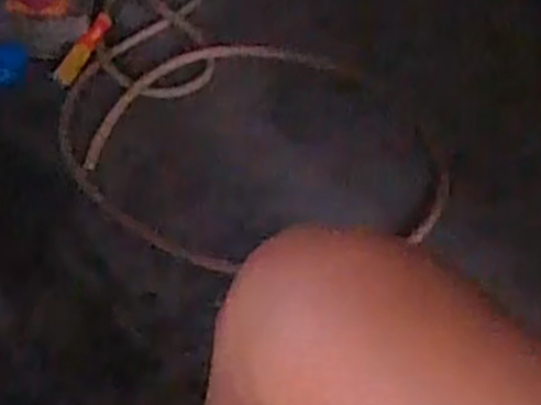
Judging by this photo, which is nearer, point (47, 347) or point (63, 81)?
point (47, 347)

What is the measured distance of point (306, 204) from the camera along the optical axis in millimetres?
1352

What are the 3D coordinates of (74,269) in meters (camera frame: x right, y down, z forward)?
(-0.255, 0.086, 1.118)

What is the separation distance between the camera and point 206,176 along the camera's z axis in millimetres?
1296

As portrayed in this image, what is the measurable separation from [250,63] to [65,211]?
422 millimetres

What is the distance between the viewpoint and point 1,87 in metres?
1.28

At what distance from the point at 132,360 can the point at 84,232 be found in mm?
201

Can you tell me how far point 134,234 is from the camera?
1.17m

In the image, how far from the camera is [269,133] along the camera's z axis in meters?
1.33

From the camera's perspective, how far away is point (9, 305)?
105.5cm

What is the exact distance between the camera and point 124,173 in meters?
1.26

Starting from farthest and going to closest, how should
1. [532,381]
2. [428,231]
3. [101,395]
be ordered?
[428,231] → [101,395] → [532,381]

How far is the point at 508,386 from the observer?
1.407 ft

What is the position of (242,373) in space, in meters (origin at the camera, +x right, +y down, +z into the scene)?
(-0.015, 0.088, 0.452)

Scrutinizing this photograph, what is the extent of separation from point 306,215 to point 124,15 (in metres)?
0.68

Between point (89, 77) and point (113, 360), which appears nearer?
point (113, 360)

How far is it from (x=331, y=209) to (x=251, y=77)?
0.25 meters

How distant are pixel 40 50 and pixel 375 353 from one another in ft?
3.63

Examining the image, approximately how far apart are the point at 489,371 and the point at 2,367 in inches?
28.05

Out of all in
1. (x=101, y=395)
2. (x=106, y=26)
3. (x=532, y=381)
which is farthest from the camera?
(x=106, y=26)

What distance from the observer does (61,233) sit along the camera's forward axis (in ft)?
3.75

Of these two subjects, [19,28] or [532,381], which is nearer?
[532,381]

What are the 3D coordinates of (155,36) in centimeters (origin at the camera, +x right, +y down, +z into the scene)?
(-20.2, -29.1, 150.4)
